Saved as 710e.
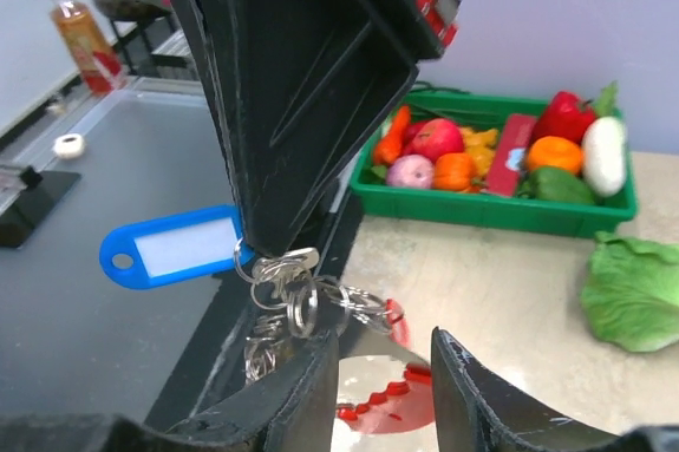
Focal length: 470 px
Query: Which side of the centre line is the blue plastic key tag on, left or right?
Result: Left.
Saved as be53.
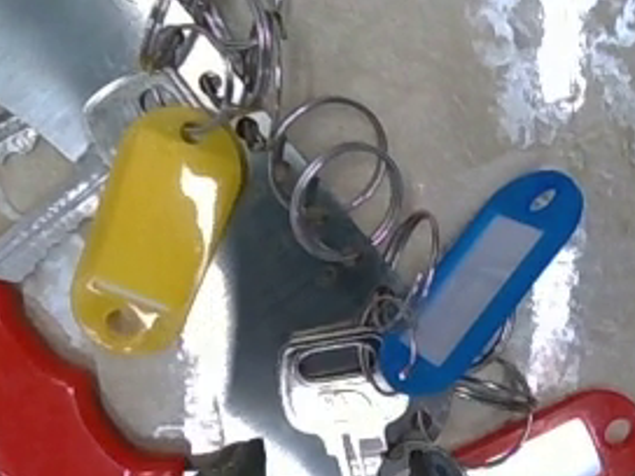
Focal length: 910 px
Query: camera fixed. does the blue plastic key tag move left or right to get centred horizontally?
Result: Left.
